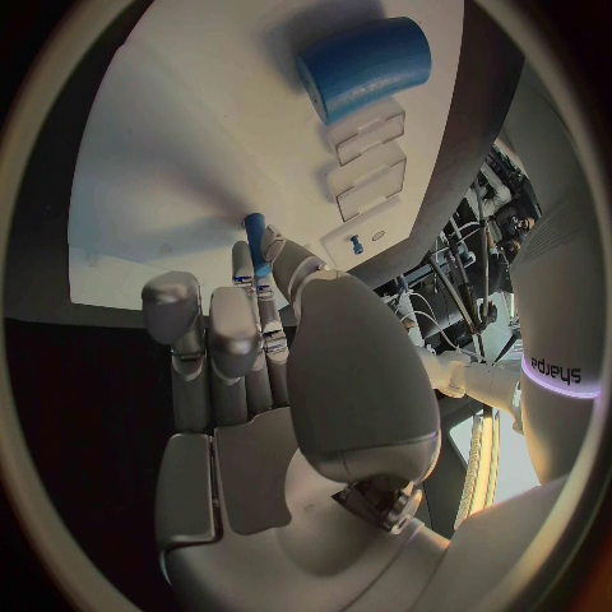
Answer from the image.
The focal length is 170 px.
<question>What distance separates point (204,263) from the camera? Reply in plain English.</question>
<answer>The camera sees point (204,263) at a depth of 16.1 cm.</answer>
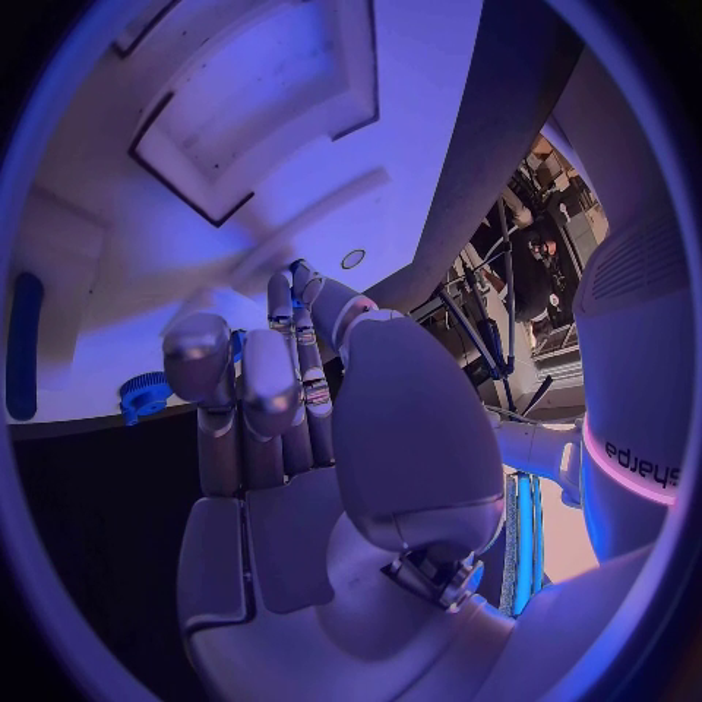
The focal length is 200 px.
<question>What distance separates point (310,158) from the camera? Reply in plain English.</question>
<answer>The camera sees point (310,158) at a depth of 6.9 cm.</answer>
